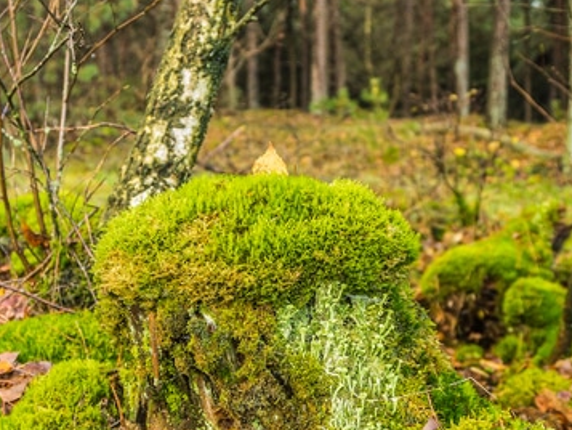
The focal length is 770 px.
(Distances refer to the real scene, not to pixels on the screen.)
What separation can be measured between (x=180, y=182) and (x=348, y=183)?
144 centimetres

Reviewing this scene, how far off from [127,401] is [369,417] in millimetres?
926

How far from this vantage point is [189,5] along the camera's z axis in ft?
13.2

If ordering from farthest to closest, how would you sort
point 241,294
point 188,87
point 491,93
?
1. point 491,93
2. point 188,87
3. point 241,294

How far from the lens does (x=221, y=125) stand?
1427 centimetres

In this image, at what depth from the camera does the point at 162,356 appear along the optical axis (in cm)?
248

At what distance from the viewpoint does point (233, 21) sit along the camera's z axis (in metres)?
4.00

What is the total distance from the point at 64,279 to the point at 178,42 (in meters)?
1.38

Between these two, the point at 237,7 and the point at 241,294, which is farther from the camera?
the point at 237,7

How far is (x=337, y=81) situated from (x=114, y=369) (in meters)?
22.2

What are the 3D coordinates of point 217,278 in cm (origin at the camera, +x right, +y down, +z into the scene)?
(-21, 20, 236)

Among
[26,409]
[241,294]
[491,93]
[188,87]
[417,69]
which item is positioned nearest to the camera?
[241,294]

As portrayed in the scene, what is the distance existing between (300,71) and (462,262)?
25.2 m

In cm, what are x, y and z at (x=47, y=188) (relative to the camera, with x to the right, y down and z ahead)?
(-121, -13, 393)

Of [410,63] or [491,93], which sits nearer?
[491,93]

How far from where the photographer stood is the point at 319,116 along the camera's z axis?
704 inches

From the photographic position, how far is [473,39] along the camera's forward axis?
28069mm

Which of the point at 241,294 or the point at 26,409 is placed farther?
the point at 26,409

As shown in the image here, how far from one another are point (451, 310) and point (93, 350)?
2.97 metres

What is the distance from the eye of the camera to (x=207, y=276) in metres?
2.36

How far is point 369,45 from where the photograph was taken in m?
24.6

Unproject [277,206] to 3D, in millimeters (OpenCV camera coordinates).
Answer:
(-26, -26, 2501)

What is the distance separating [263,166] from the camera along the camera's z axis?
2993mm
